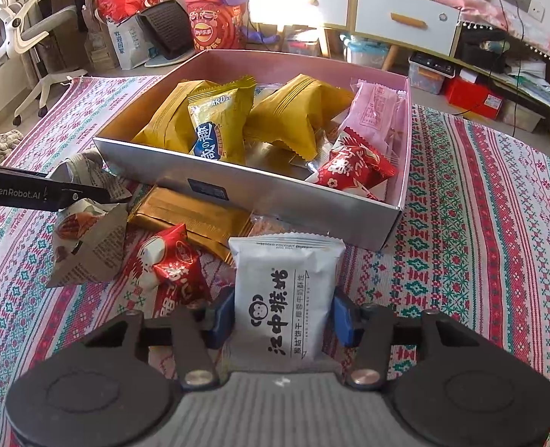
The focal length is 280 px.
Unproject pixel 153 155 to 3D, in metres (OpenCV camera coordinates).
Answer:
(-0.088, -0.049, 0.188)

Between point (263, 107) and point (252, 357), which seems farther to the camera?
point (263, 107)

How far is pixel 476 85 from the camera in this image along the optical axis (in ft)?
2.534

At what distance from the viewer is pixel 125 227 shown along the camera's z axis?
180mm

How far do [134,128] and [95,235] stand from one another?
0.141m

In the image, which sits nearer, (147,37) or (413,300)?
(413,300)

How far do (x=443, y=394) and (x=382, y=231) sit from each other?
12.5 cm

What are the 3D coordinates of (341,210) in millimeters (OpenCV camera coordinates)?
(38, -8, 159)

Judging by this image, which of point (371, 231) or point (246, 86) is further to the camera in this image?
point (246, 86)

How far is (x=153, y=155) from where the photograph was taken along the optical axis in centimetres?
18.8

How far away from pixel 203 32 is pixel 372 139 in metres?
1.230

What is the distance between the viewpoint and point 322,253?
0.419ft

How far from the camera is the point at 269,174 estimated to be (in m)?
0.160

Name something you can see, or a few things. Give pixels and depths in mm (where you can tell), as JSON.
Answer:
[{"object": "red pack", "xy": [170, 268], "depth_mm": 140}, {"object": "monkey logo", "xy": [258, 311], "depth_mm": 120}, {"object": "pink-lined box", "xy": [246, 196], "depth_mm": 181}, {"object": "office chair", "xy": [18, 29]}, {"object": "gold pack", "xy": [193, 215], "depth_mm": 191}]

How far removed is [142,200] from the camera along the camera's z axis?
210mm

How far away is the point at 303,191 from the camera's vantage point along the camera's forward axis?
16.0 cm

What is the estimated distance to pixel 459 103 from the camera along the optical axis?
34.05 inches

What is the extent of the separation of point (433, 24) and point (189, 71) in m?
0.909
